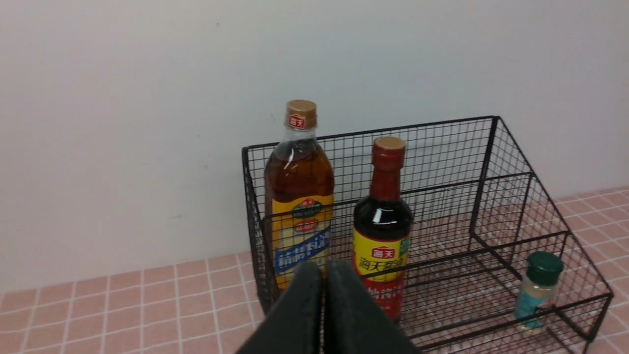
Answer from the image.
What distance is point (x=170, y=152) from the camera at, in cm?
60.7cm
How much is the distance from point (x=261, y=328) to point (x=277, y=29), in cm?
52.8cm
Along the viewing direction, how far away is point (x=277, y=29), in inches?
22.1in
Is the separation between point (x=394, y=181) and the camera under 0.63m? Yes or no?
yes
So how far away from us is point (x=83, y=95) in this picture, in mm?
537mm
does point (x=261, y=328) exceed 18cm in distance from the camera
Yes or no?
no
